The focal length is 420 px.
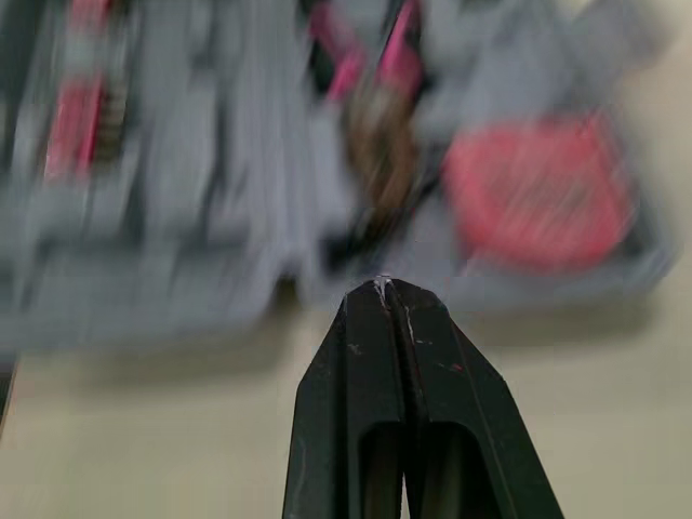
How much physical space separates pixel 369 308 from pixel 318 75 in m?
0.13

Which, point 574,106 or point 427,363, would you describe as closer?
point 427,363

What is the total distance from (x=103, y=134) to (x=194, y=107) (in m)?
0.04

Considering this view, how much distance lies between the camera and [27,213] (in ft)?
0.52

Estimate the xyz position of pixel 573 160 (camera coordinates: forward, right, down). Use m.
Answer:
(0.145, 0.078, -0.034)

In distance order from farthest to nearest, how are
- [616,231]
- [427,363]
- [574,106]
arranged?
1. [574,106]
2. [616,231]
3. [427,363]

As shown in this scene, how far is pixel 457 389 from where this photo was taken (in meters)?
0.06

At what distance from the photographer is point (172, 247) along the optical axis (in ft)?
0.49

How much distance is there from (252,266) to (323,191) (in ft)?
0.12

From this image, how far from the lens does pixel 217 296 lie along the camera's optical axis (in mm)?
139

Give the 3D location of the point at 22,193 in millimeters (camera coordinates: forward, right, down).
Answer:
(163, -126, -26)

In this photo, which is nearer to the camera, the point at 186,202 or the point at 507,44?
the point at 186,202

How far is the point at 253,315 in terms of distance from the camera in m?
0.13

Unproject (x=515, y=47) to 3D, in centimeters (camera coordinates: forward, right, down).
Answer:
(17.6, 7.0, -8.9)

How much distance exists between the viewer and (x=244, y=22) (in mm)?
190

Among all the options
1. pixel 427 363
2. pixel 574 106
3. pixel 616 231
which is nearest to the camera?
pixel 427 363

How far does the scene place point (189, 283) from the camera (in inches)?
5.64

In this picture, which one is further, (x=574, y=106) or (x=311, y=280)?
(x=574, y=106)

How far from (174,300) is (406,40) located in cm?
13.9

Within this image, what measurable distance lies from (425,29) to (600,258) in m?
0.12

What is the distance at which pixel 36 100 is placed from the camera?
0.18m

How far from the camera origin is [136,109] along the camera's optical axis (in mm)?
174

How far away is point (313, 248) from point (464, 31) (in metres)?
0.12
